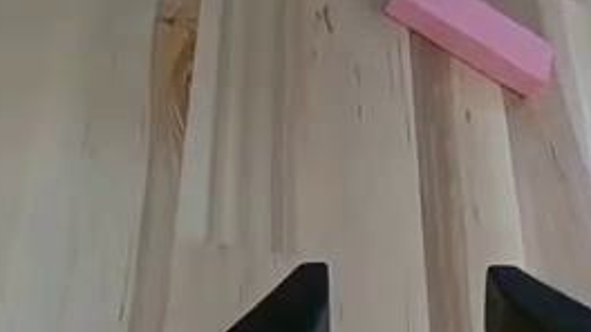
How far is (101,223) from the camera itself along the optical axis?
22.2 centimetres

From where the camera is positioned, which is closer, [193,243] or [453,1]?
[193,243]

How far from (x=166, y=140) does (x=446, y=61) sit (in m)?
0.128

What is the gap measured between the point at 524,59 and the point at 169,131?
0.154m

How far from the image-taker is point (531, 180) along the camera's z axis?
0.291m

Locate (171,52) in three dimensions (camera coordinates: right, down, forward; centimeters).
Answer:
(-4.3, -3.9, 26.0)

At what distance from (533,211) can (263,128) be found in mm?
113

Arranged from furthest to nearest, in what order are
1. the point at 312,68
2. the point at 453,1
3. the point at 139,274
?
the point at 453,1 > the point at 312,68 > the point at 139,274

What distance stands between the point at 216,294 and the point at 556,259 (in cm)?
13.6

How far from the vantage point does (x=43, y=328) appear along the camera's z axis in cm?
20.3

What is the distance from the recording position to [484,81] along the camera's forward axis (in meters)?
0.308

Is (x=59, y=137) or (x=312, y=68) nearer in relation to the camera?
(x=59, y=137)

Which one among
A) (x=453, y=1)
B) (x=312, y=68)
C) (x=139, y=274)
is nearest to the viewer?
(x=139, y=274)

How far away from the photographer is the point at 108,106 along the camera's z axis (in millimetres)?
241

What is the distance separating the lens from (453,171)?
0.278 metres

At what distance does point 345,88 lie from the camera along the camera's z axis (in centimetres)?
27.9

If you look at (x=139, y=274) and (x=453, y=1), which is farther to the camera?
(x=453, y=1)

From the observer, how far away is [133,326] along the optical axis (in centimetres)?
21.1

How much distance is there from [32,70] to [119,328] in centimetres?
8.7

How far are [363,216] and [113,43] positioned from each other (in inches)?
4.08

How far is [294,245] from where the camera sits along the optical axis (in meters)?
0.240

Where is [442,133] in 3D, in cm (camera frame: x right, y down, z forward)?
(5.8, -1.3, 28.6)

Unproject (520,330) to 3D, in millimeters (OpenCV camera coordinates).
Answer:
(28, 20, 87)
